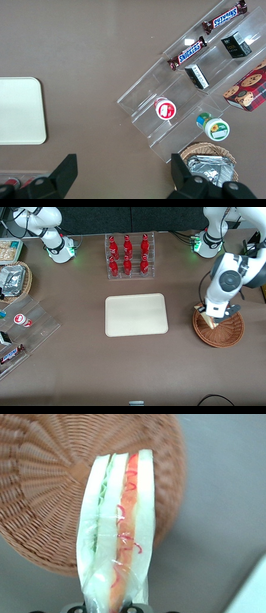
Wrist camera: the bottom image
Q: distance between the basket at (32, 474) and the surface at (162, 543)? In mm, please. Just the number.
227

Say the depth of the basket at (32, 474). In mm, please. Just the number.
357

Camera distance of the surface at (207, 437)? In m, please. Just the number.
0.319

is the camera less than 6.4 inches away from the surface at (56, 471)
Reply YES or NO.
NO.

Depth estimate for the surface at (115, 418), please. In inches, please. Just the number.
12.6

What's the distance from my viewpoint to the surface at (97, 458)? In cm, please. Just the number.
19.4

